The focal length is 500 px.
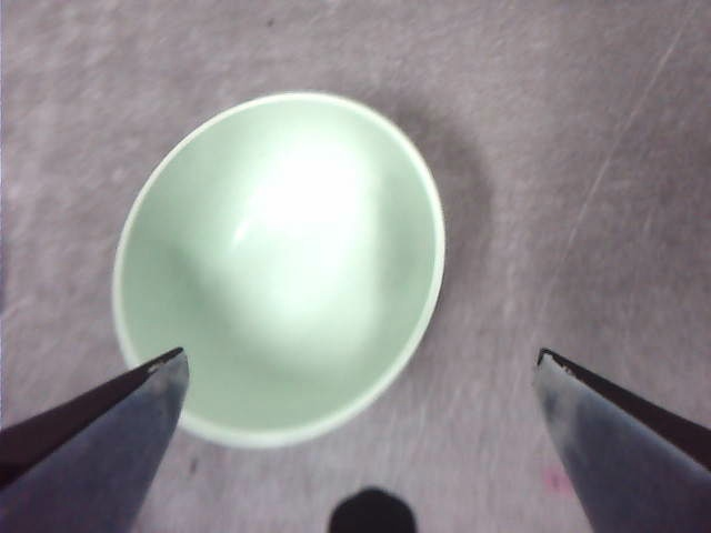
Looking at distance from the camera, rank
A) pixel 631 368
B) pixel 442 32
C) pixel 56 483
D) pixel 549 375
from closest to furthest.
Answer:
pixel 56 483 < pixel 549 375 < pixel 631 368 < pixel 442 32

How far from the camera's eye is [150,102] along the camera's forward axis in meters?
0.31

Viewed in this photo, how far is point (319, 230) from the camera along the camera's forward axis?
0.816 feet

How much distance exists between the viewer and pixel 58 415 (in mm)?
92

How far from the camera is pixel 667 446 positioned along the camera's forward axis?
86mm

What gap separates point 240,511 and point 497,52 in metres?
0.25

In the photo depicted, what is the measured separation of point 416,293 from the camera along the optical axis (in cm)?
19.2

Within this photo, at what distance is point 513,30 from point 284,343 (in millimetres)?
194

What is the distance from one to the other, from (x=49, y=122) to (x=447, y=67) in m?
0.25

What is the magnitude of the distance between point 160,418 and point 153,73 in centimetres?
26.4

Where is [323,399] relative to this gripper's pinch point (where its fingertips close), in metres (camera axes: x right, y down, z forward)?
(-0.015, 0.026, 0.058)

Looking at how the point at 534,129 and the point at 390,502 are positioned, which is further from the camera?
the point at 534,129

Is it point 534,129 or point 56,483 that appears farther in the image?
point 534,129

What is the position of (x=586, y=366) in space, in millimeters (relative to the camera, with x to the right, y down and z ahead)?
(91, 42, 207)

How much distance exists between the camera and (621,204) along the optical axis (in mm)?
219

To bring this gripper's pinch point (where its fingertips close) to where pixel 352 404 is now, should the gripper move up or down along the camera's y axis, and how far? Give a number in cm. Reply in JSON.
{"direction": "down", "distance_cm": 2.2}

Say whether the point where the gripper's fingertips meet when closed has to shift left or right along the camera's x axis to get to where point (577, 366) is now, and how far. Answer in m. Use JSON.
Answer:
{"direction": "right", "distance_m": 0.051}

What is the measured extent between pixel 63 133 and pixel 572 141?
0.30 meters

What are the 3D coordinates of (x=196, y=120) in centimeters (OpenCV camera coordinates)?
(-9.8, -8.4, 29.3)

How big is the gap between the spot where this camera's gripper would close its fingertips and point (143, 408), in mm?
54

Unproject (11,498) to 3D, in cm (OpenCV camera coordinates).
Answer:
(-5.1, 3.4, 7.2)

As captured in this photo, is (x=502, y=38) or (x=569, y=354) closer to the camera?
(x=569, y=354)

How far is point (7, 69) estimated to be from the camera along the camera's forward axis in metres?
0.35

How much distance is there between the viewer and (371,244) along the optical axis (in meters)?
0.23

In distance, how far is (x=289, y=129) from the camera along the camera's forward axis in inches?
8.83

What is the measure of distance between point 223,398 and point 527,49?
8.50 inches

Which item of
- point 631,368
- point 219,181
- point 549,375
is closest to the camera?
point 549,375
